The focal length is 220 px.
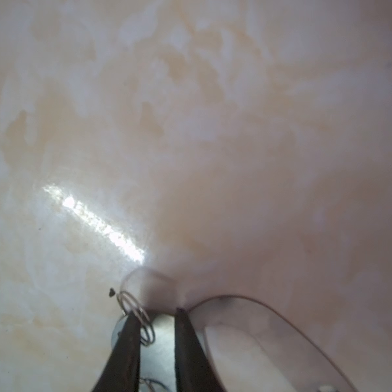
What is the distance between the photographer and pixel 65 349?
109 millimetres

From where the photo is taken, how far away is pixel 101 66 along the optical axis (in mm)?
73

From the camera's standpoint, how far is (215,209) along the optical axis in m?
0.086

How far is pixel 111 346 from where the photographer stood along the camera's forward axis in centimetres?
10.7

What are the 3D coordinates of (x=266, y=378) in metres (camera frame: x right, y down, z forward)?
(0.031, 0.078, 0.107)

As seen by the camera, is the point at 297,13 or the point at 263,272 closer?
the point at 297,13

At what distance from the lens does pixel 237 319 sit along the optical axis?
9.9 cm

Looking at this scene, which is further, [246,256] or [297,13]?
[246,256]

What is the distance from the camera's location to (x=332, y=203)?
0.280 feet

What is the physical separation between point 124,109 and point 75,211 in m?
0.046

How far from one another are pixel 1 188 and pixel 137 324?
82 millimetres

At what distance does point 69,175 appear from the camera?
3.28 inches

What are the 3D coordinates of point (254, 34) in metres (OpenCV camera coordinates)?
(0.017, -0.046, 0.072)

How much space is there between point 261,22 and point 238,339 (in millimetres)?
113

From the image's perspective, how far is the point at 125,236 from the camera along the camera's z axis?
3.55 inches

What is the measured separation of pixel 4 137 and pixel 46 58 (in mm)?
36
